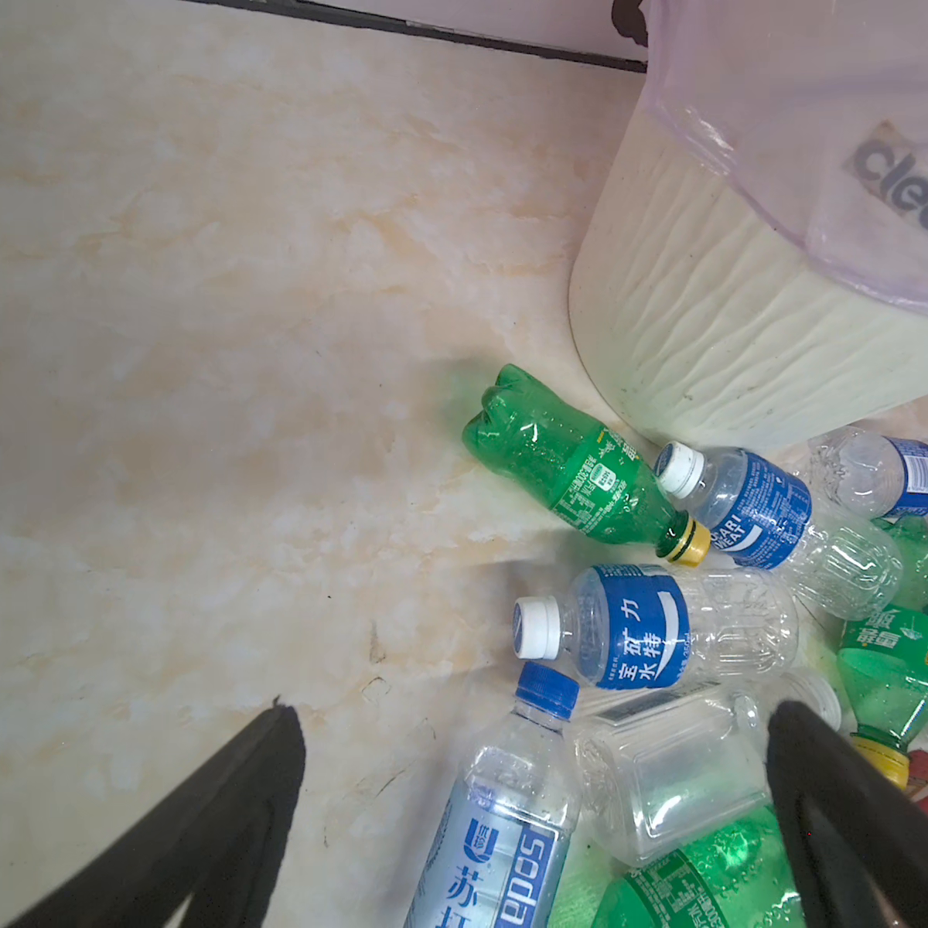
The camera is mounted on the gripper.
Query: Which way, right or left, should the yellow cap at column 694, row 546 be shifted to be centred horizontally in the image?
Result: left
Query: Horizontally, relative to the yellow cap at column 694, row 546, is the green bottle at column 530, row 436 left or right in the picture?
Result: left
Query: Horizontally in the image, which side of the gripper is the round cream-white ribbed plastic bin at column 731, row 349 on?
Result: right
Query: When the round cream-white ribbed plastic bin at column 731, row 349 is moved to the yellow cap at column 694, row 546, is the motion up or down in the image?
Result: down
